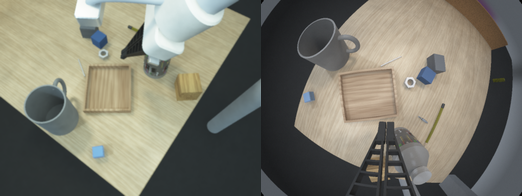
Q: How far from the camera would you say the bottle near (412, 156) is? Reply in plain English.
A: Roughly 13.7cm.
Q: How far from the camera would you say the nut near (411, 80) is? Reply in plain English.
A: Roughly 25.0cm.
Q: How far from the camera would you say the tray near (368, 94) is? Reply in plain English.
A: Roughly 23.8cm.
